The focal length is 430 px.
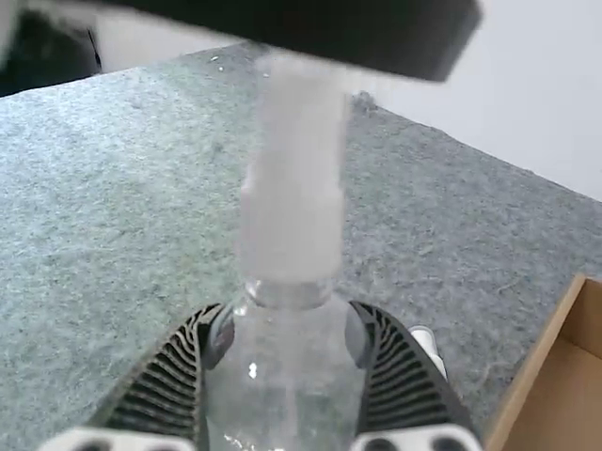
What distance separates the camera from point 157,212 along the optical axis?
0.356 meters

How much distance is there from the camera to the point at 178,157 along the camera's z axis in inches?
16.45

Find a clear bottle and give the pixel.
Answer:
[282, 376]

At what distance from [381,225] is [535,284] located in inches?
4.65

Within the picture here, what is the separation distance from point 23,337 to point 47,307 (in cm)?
2.4

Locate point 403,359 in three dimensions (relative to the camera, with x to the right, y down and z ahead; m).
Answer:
(0.024, 0.031, 0.096)

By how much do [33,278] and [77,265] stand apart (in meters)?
0.029

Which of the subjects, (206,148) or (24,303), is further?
(206,148)

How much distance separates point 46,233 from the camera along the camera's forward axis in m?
0.339

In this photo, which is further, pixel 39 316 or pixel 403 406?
pixel 39 316

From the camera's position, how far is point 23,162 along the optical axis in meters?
0.413

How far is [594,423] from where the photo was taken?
0.226 metres

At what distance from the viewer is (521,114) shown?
0.406 meters

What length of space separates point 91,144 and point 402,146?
0.317 meters

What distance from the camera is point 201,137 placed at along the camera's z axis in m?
0.444

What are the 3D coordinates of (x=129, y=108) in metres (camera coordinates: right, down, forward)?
(-0.193, -0.132, 0.490)

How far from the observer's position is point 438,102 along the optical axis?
0.459 metres

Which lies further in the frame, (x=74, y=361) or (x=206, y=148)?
(x=206, y=148)
